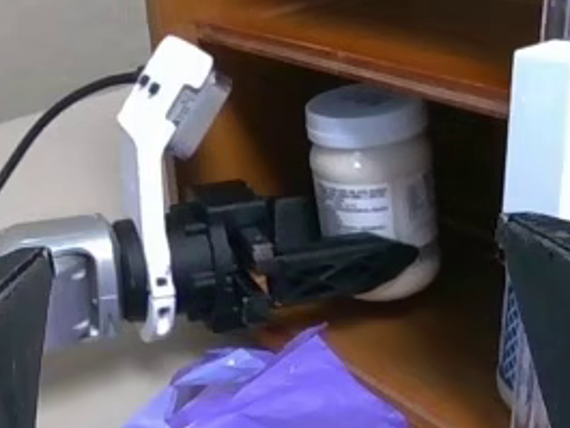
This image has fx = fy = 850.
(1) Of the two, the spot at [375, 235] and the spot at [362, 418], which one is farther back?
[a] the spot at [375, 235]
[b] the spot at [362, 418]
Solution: [a] the spot at [375, 235]
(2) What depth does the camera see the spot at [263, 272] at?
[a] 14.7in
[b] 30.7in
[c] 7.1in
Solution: [a] 14.7in
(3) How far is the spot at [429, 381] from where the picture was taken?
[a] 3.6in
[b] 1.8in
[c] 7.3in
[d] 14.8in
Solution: [d] 14.8in
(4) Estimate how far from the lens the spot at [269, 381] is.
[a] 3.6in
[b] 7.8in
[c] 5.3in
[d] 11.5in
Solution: [d] 11.5in
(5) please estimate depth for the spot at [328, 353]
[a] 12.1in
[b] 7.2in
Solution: [a] 12.1in
